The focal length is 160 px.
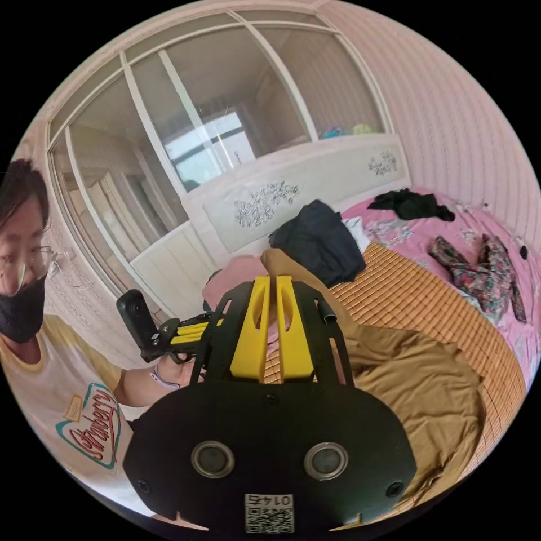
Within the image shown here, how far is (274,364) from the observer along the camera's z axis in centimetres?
45.1

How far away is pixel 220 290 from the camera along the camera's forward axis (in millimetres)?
614

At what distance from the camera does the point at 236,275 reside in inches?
25.45
